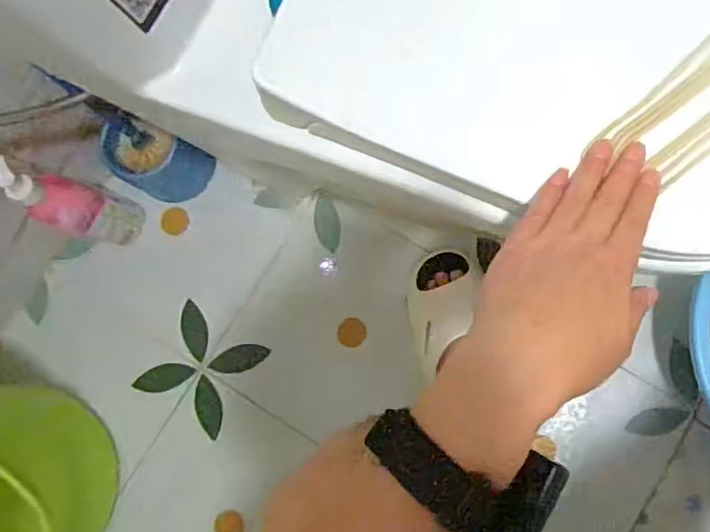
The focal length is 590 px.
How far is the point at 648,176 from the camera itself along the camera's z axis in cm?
35.3

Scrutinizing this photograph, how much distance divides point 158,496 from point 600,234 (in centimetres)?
75.3

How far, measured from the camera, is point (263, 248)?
0.866 meters

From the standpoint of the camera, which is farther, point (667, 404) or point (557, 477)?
point (667, 404)

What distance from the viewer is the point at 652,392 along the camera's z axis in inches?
29.32

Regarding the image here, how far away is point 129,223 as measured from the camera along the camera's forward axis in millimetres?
856

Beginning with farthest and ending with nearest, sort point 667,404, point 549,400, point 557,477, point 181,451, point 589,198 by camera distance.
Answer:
point 181,451 → point 667,404 → point 589,198 → point 557,477 → point 549,400

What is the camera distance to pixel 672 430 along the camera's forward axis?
0.738 meters

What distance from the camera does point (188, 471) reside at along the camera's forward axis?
0.869m

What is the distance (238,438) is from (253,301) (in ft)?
0.624

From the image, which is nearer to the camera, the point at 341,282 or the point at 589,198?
the point at 589,198

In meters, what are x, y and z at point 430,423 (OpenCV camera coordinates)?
(0.037, 0.076, 0.284)

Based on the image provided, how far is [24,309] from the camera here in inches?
36.79

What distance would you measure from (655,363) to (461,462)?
594mm

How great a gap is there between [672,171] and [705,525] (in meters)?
0.596

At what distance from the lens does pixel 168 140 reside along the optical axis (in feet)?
2.578

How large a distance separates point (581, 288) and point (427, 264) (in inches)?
18.76

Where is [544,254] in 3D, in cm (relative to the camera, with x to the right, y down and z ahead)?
(10.8, -0.6, 32.3)

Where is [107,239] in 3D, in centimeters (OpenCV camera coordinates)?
(-30.9, -3.5, 82.6)

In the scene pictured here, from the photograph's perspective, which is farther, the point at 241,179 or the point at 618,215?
the point at 241,179

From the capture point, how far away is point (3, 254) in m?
0.869

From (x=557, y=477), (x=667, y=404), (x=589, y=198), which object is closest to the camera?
(x=557, y=477)

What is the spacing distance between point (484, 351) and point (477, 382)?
0.056ft
